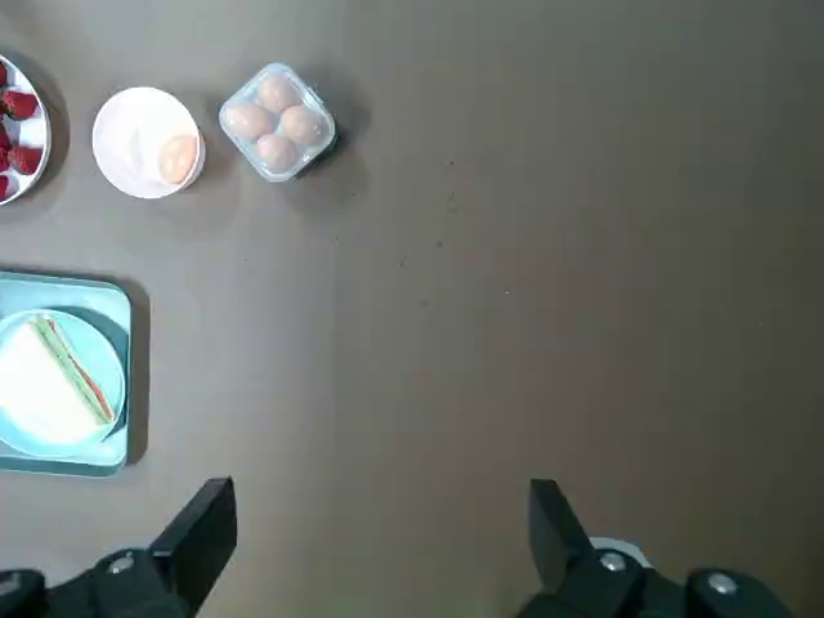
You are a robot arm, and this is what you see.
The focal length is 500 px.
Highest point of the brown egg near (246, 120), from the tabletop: 2.3in.
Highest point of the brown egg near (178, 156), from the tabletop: 1.5in.
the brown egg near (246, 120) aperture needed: 1.7in.
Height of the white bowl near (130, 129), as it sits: 1.3in.
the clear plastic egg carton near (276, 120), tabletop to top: 2.3in.
